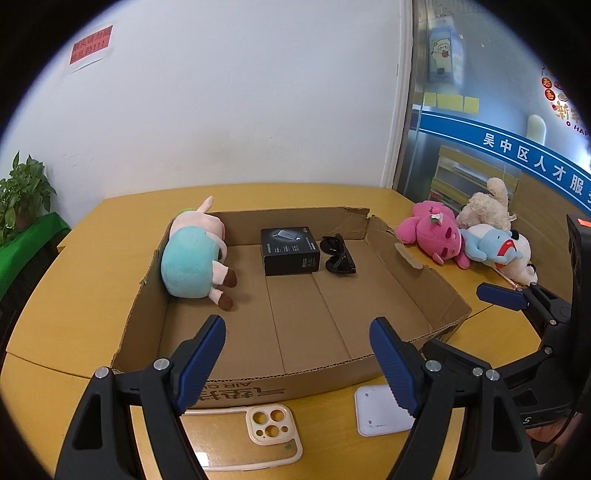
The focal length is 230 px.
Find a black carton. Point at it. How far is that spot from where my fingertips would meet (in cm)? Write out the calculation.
Where the fingertips would meet: pixel (296, 315), depth ≈ 13.1 cm
Black carton: pixel (290, 251), depth ≈ 39.3 cm
Ahead = object depth - fingertip depth = 39.3 - 13.1 = 26.2 cm
Right of the fingertips ≈ -1.0 cm
Down from the fingertips ≈ -4.2 cm
Total distance = √(ahead² + right² + down²) = √(26.2² + (-1.0)² + (-4.2)²) = 26.6 cm
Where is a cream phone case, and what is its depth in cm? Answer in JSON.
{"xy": [273, 428], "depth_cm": 19.2}
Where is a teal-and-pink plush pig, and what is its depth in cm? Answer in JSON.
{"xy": [192, 258], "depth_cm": 28.8}
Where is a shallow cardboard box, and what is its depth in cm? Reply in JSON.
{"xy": [406, 291], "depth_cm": 39.6}
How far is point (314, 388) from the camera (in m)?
0.215
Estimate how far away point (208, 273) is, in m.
0.298
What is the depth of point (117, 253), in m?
0.413
